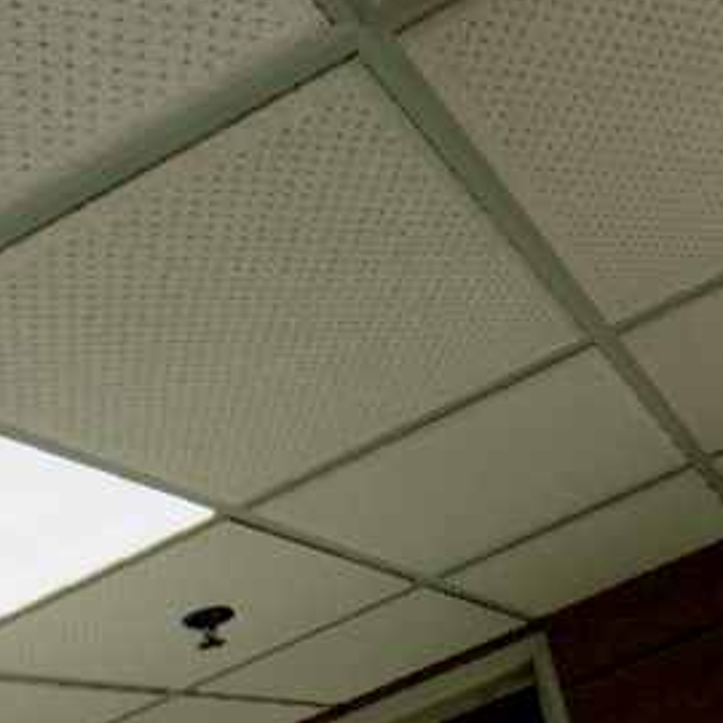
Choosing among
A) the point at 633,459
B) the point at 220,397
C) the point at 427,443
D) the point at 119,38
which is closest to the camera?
the point at 119,38

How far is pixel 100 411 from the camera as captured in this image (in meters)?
1.77

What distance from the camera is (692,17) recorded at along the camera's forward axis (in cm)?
114

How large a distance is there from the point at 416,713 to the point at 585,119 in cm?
342

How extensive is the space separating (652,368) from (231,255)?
1106 mm

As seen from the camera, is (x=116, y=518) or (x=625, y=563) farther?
(x=625, y=563)

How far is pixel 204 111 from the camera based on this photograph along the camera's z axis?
47.4 inches

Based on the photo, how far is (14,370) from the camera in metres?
1.62

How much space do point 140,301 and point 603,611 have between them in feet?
9.07

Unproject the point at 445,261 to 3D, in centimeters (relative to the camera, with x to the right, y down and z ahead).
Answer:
(16, -18, 154)

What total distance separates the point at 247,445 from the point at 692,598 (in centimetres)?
228

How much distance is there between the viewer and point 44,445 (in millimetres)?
1863

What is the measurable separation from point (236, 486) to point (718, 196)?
4.17 feet

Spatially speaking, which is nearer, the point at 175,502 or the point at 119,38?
the point at 119,38

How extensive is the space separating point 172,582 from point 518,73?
1808 mm

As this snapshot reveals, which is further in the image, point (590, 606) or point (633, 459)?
point (590, 606)

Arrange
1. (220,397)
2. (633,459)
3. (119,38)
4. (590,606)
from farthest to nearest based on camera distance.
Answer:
(590,606)
(633,459)
(220,397)
(119,38)

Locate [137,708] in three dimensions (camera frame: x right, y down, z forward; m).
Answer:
(-0.74, 1.21, 3.49)

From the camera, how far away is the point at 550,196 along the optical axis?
1.43 metres

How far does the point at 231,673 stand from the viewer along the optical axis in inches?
132

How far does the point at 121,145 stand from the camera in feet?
4.01

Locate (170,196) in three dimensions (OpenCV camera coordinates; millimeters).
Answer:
(-264, -246, 1315)

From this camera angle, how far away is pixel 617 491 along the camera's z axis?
269cm
